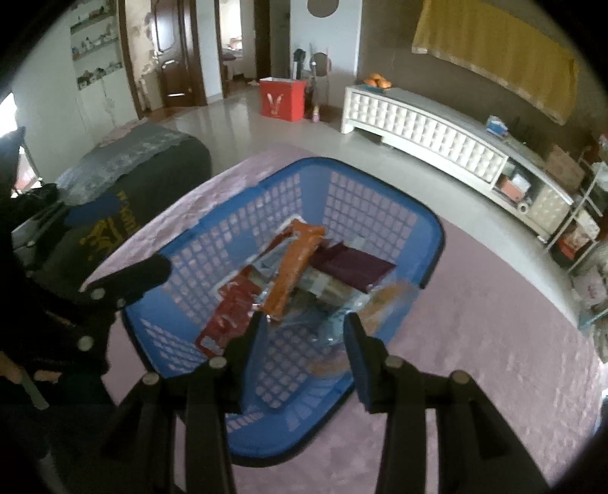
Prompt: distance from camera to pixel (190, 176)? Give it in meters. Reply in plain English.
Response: The camera is separated from pixel (190, 176) by 0.62m.

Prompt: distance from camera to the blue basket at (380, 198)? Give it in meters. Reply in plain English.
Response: The camera is separated from the blue basket at (380, 198) by 0.23m.

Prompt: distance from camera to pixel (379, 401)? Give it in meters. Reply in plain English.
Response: The camera is separated from pixel (379, 401) by 0.06m.

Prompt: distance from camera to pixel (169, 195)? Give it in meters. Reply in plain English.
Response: The camera is separated from pixel (169, 195) by 0.59m.

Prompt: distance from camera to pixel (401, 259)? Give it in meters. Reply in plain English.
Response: The camera is separated from pixel (401, 259) by 0.24m.

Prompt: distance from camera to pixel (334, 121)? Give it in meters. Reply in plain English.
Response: The camera is separated from pixel (334, 121) by 1.63m.

